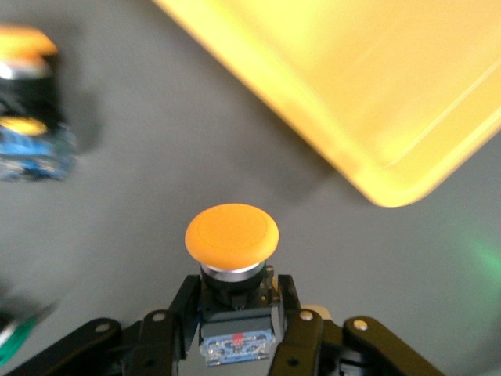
- Would cropping away the left half of this picture keep the part of the yellow tray at 388,85 in view?
- Yes.
- If this photo were cut into a left photo and a right photo, which one, left or right, would the yellow tray at 388,85 mostly be missing from?
- Left.
